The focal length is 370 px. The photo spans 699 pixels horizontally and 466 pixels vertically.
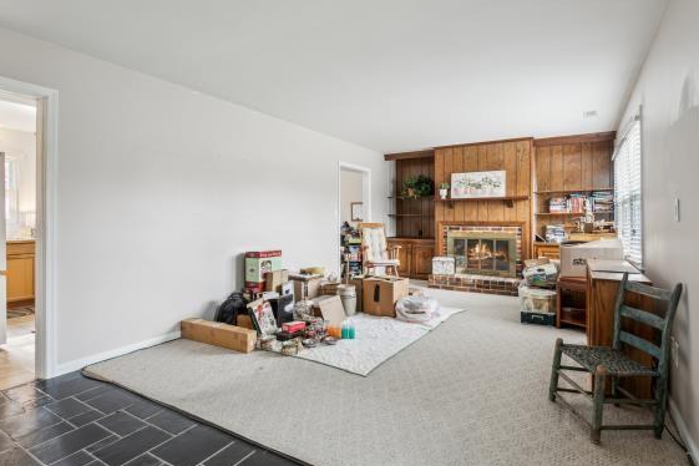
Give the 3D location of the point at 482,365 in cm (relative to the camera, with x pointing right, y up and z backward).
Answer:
(107, -106, -298)

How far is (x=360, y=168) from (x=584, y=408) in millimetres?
5107

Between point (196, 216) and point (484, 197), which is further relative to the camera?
point (484, 197)

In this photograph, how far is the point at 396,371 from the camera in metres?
2.87

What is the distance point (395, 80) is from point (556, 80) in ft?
5.05

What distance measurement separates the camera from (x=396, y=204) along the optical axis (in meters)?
7.91

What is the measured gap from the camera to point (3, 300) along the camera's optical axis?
3440mm

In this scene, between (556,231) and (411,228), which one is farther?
(411,228)

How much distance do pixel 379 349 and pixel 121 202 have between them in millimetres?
2600

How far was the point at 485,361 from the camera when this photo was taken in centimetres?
306

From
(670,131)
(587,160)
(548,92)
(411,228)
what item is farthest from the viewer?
(411,228)

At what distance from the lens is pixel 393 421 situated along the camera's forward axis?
2.16 meters

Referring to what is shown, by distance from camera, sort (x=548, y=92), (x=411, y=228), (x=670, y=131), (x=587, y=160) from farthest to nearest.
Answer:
(x=411, y=228)
(x=587, y=160)
(x=548, y=92)
(x=670, y=131)

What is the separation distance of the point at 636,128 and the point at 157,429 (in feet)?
14.8

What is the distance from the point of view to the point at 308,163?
5394 millimetres

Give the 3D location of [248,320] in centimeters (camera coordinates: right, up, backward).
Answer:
(-98, -86, -367)

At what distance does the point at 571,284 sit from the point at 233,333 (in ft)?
11.0

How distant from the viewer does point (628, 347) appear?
235 cm

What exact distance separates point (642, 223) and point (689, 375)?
1629 millimetres

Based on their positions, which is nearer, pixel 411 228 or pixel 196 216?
pixel 196 216

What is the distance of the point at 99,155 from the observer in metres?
3.09

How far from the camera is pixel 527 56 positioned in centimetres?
296

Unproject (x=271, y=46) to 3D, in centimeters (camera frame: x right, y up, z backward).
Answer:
(-60, 143, -282)
